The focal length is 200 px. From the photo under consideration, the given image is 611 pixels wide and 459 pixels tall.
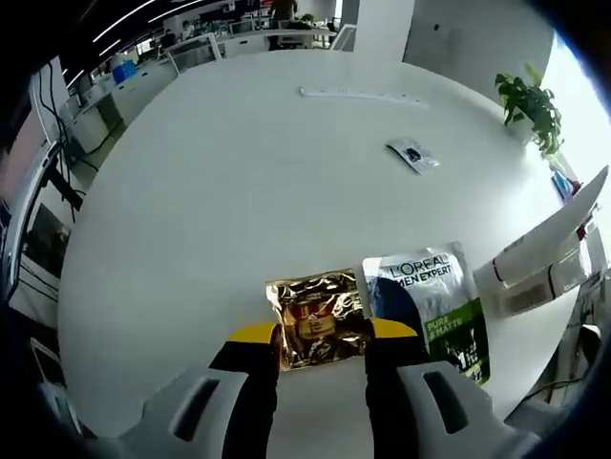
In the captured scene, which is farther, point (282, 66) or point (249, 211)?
point (282, 66)

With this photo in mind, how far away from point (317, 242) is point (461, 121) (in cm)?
49.0

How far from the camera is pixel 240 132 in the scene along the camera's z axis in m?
0.25

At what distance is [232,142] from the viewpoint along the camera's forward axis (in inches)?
9.37

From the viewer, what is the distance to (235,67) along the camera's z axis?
467 mm

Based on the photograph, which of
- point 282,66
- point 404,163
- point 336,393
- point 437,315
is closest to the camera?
point 336,393

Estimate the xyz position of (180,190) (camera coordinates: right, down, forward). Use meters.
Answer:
(-0.149, -0.044, 0.197)

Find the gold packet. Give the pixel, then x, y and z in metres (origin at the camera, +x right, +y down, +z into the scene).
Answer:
[314,316], at (0.003, 0.054, 0.117)

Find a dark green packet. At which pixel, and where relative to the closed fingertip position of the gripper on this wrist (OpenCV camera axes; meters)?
[430, 307], offset (0.102, 0.014, 0.012)

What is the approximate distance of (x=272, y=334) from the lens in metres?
0.09

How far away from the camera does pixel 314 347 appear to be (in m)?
0.11

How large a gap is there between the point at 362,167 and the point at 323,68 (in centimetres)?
43.5

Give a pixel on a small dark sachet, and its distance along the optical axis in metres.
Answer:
(413, 154), 0.236 metres

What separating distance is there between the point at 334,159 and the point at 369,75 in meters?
0.43

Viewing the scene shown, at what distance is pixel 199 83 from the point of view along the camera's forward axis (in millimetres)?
402

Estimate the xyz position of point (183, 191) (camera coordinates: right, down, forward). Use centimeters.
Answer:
(-14.3, -4.3, 19.6)

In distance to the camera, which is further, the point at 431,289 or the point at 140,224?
the point at 140,224

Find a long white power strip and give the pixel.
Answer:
[358,93]

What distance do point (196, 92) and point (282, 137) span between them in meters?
0.36

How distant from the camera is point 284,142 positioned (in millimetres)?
236

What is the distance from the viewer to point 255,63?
18.76 inches

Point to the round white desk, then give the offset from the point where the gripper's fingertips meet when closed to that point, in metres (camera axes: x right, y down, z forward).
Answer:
(220, 182), offset (-0.095, -0.102, 0.078)

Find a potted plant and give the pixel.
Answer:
[531, 105]
